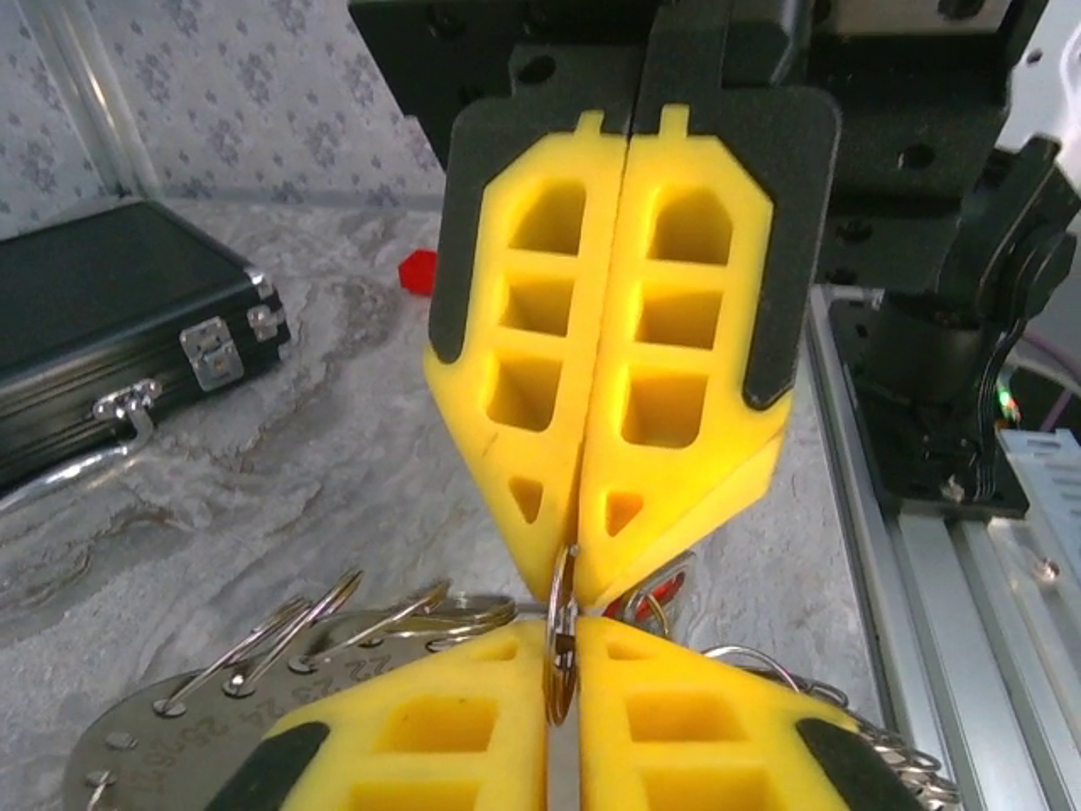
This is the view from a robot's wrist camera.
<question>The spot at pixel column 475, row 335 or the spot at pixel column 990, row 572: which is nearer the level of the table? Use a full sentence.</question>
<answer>Of the spot at pixel column 475, row 335 and the spot at pixel column 990, row 572, the spot at pixel column 990, row 572 is lower.</answer>
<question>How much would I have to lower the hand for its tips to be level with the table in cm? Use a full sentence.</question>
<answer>To bring its tips level with the table, the hand must descend 17.2 cm.</answer>
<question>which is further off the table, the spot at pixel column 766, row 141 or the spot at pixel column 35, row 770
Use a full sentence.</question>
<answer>The one that's higher is the spot at pixel column 766, row 141.</answer>
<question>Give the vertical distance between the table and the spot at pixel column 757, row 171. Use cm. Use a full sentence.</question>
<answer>Measured up from the table, the spot at pixel column 757, row 171 is at 22.7 cm.</answer>
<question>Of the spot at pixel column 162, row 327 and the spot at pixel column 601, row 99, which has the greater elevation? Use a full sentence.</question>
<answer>Of the spot at pixel column 162, row 327 and the spot at pixel column 601, row 99, the spot at pixel column 601, row 99 is higher.</answer>
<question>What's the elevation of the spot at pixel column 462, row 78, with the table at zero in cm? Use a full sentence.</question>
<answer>The spot at pixel column 462, row 78 is 23.0 cm above the table.</answer>
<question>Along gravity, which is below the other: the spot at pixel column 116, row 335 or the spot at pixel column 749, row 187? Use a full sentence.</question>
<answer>Of the spot at pixel column 116, row 335 and the spot at pixel column 749, row 187, the spot at pixel column 116, row 335 is lower.</answer>
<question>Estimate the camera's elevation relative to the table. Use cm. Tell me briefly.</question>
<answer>The camera is 25.8 cm above the table.</answer>
